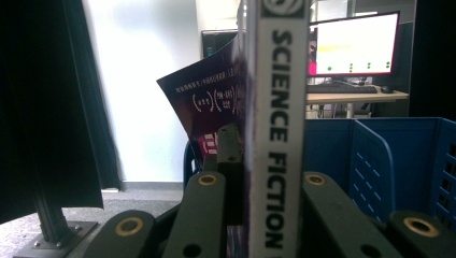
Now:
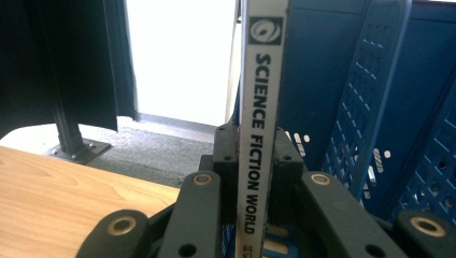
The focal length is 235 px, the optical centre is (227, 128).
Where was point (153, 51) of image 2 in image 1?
[131, 121]
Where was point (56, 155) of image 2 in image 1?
[38, 247]
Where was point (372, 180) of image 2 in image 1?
hidden
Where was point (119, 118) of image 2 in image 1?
[104, 192]
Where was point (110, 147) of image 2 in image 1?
[97, 226]
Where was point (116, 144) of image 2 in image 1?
[104, 221]
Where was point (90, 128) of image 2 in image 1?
[75, 209]
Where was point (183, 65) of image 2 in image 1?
[162, 129]
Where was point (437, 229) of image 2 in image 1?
on the gripper
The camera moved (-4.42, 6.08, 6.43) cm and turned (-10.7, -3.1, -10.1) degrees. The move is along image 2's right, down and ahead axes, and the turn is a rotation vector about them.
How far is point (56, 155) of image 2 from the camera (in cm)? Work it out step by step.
Match in image 1: (38, 247)
Lens distortion: small
With the camera's turn undone = (38, 247) rotated by (10.7, 3.1, 10.1) degrees = (56, 163)
Parallax in y = 163 - 155 = 8 px, too small to triangulate
Depth by eye ~ 138.1 cm
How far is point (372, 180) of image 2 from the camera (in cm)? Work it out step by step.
Match in image 1: hidden, so can't triangulate
Depth by eye ~ 25.5 cm
